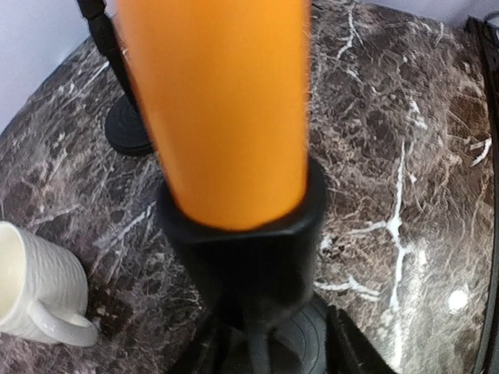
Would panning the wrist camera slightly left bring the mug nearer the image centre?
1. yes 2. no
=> 1.
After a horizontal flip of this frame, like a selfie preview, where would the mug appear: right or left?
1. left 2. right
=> 2.
